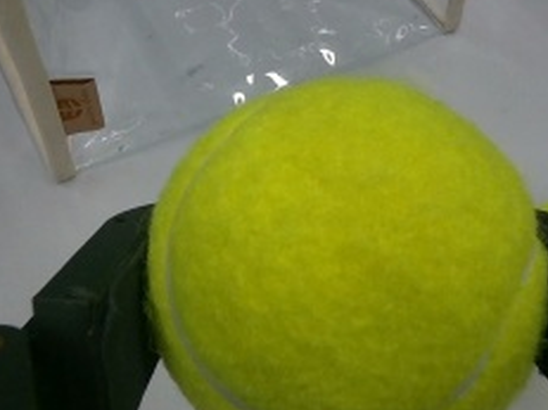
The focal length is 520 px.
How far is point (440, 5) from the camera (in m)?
0.327
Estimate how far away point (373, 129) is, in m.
0.073
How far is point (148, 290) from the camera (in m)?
0.083
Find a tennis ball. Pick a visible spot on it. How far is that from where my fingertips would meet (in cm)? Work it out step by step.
Where the fingertips would meet: pixel (333, 238), depth ~ 11.2 cm
Tennis ball: pixel (347, 259), depth ~ 6.6 cm
Ahead = object depth - fingertip depth = 6.6 - 11.2 = -4.6 cm
Right of the fingertips ~ -0.2 cm
Down from the fingertips ~ 0.0 cm
Straight-line distance = sqrt(ahead**2 + right**2 + down**2) = sqrt((-4.6)**2 + (-0.2)**2 + 0.0**2) = 4.6 cm
